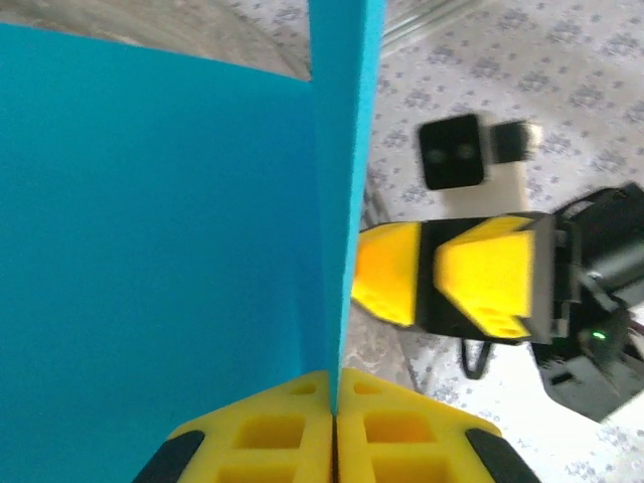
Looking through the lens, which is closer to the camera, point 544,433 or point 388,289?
point 388,289

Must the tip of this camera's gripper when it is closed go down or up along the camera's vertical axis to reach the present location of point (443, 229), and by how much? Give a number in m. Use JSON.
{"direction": "up", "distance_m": 0.042}

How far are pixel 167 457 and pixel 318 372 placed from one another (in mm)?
37

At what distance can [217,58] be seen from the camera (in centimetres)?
46.0

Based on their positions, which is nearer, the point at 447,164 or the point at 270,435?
the point at 270,435

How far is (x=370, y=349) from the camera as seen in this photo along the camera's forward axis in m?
0.607

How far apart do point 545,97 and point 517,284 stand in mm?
663

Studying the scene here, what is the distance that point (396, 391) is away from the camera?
7.6 cm

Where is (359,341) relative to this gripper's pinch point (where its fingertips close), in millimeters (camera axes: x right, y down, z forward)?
(46, 110, 482)

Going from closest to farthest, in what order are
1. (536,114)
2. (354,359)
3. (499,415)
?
(354,359)
(536,114)
(499,415)

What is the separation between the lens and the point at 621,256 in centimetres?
23.8

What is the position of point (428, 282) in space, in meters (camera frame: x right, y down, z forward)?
(0.056, 0.022, 0.219)

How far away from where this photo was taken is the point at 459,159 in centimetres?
23.0

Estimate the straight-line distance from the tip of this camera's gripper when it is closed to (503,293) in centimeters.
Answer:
8.8

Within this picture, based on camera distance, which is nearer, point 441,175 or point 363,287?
point 363,287

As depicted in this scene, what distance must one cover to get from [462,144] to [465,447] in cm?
19.8

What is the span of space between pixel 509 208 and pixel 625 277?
94 millimetres

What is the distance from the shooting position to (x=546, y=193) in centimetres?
68.6

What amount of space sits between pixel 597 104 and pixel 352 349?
1.861ft

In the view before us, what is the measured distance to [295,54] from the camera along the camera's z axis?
70.7cm

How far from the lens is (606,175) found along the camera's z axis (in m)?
0.648

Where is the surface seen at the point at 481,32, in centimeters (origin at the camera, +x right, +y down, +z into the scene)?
(27.9, -37.8, 70.5)

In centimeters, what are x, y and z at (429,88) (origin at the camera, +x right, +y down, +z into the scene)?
(19.5, -29.4, 75.2)

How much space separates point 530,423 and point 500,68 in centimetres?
65.0

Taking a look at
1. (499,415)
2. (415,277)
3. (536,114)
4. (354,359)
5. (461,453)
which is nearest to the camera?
(461,453)

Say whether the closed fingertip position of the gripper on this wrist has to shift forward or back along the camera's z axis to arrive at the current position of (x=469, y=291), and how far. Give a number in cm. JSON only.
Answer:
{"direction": "forward", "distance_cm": 5.8}

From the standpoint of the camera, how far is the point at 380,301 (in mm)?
196
